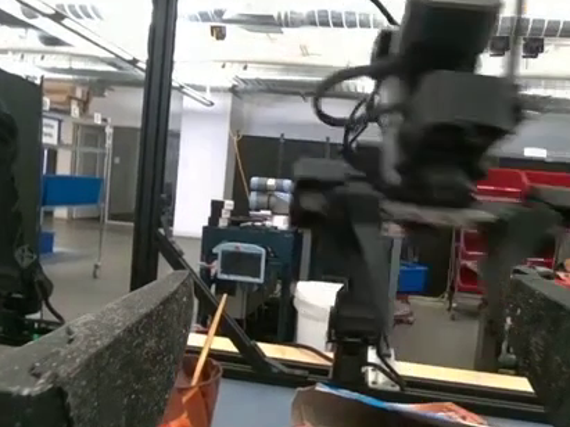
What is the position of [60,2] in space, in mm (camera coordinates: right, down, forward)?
(-1983, -1870, 3969)

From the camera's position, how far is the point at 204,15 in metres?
3.921

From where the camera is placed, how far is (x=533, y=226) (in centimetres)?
27.7

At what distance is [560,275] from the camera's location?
278.1cm

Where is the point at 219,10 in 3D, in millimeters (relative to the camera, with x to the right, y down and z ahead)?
(-560, -1758, 3855)

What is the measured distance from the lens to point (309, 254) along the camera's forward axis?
9.675 ft

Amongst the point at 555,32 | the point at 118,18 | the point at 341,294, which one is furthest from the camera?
the point at 118,18

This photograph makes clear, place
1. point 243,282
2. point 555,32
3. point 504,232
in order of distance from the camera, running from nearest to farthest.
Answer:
point 504,232 < point 243,282 < point 555,32

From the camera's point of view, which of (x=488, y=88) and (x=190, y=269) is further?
(x=190, y=269)

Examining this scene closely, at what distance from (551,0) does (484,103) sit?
4162 mm

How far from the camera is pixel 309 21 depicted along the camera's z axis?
3820 mm

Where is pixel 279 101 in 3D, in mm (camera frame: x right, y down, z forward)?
(-54, -1206, 4821)

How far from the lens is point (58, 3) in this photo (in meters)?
3.964

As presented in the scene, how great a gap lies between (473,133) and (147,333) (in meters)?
0.217

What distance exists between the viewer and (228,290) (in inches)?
113.11

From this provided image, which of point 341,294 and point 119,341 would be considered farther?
point 341,294

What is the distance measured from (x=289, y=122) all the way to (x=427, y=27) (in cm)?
464.6

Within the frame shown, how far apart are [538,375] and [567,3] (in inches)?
172.91

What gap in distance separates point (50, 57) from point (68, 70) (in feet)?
0.683

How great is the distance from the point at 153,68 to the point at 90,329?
2.422ft

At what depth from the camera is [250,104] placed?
4.850 meters

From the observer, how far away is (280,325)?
2788mm

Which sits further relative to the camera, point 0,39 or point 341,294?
point 0,39
